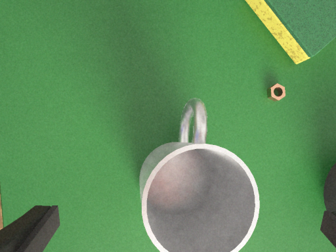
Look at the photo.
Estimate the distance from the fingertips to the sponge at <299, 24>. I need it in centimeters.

The fingertips are 23.9 cm from the sponge at <299, 24>.

